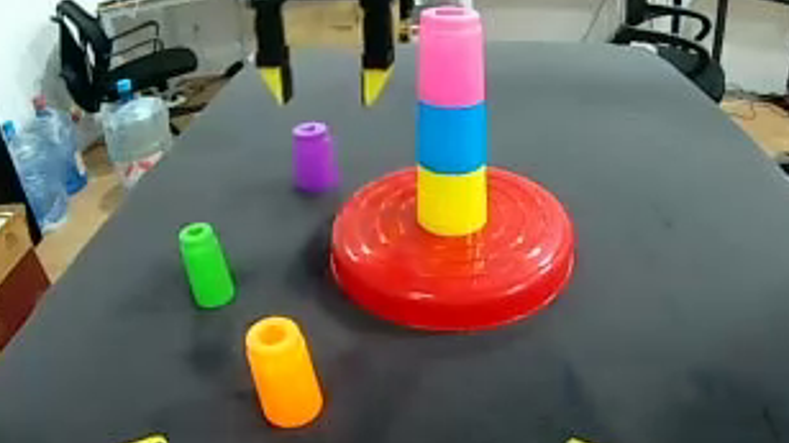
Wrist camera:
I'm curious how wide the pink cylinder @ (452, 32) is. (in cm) 3.7
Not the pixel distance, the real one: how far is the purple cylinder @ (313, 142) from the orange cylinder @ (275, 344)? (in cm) 25.4
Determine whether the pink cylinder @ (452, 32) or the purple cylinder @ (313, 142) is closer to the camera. pink cylinder
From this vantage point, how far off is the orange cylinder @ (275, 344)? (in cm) 26.7
